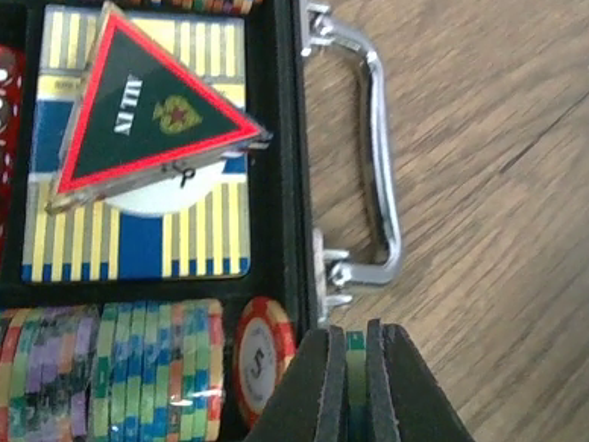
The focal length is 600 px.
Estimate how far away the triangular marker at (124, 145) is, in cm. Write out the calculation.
True span ≈ 5.2 cm
Edges: (77, 203), (188, 69)
Span in the image = √((188 − 77)² + (203 − 69)²) = 174 px
Depth = focal length × true span / span in the image = 600 × 5.2 / 174 = 17.9 cm
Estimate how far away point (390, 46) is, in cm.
26.3
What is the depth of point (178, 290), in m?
0.184
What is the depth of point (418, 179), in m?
0.245
